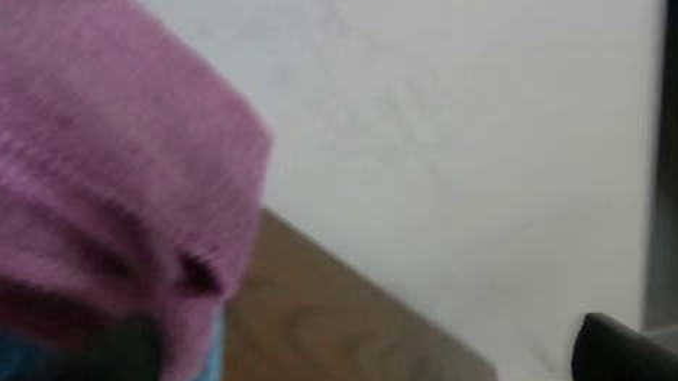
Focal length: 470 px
Which is closer: the spot at pixel <455, 38>, the spot at pixel <317, 190>? -> spot at pixel <455, 38>
I need the actual distance from the spot at pixel <558, 329> to the spot at pixel <317, 190>, not the on-screen one. (in inches) Number only. -> 30.8
Which is farther from the spot the photo was taken from, the spot at pixel <260, 91> or the spot at pixel <360, 204>? -> spot at pixel <360, 204>
What depth does the camera see the spot at pixel <464, 245> at in inches? Number only. -> 24.0
how far is the spot at pixel <464, 245> from the spot at pixel <455, 38> in real life
(in inches) Number only. -> 13.2
Depth estimate for the spot at pixel <252, 26>, please. (in inches) Number only. -> 12.2
